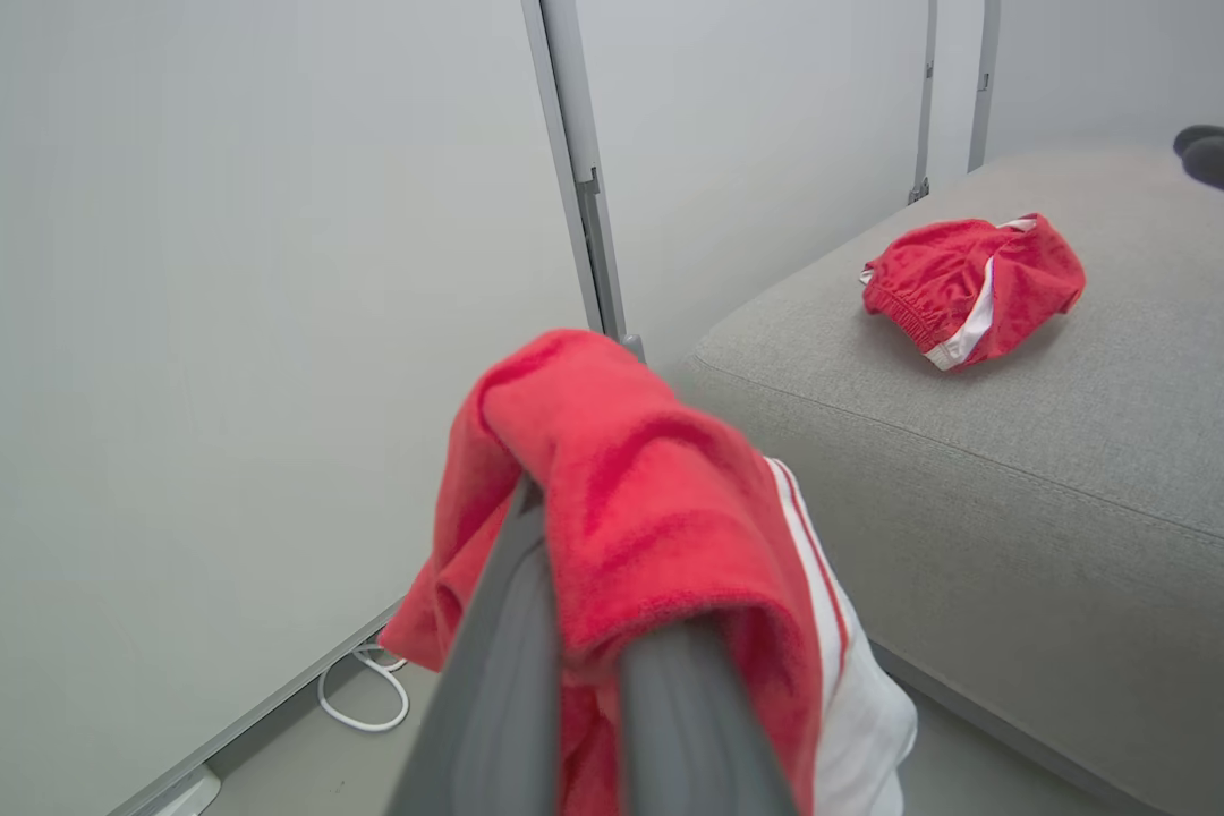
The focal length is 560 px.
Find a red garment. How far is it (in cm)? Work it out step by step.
Position in the image: (971, 281)
Opposite edges: (905, 329), (1051, 226)
Apparent size = √((1051 - 905)² + (329 - 226)²) = 179 px
Physical size ≈ 14.1 cm
Distance from the camera = focal length · physical size / apparent size = 560 · 14.1 / 179 = 44.1 cm
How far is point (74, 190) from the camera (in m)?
0.418
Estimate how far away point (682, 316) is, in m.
0.974
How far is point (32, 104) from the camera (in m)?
0.388
